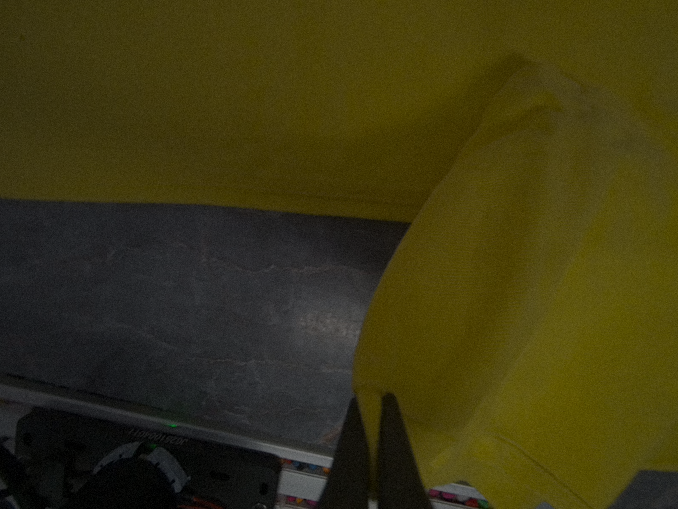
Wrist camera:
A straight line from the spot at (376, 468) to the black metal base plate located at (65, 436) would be 293 mm long.
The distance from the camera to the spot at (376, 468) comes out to 66 mm.
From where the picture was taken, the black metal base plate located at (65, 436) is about 242 mm away.
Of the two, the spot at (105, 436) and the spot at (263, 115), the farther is the spot at (105, 436).
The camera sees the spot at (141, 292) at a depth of 225 mm.
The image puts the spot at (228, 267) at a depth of 215 mm.
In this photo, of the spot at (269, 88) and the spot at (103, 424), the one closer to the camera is the spot at (269, 88).
